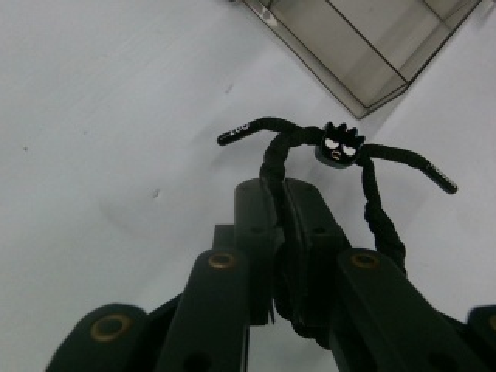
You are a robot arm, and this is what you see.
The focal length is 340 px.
At what distance from the camera does the small spiky cartoon-face charm appear? I need it in inches. A rough figure will do. Answer in JSON.
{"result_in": 4}
0.94 inches of clearance, enough for the small spiky cartoon-face charm? Answer in JSON.
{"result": true}
